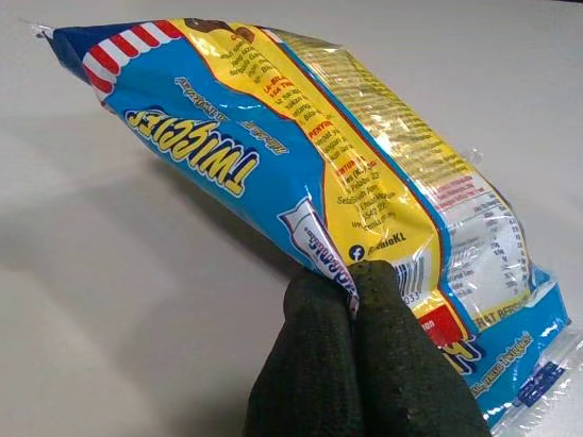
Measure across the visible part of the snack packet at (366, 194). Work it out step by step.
True span ≈ 14.3 cm
Endpoints: (150, 20), (550, 344)
Span in the image = √((550 − 150)² + (344 − 20)²) = 515 px
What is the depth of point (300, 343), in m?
0.067
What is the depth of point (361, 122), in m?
0.125
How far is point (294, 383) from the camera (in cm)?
6.2
